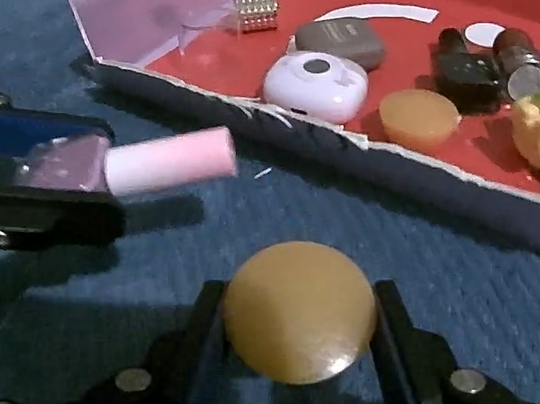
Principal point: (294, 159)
Along the camera axes (x forward, y right, z down), how far is the round tan soap-like puck from the camera in each direction? Give signed values in centimeters. (10.7, 0.1, 3.5)
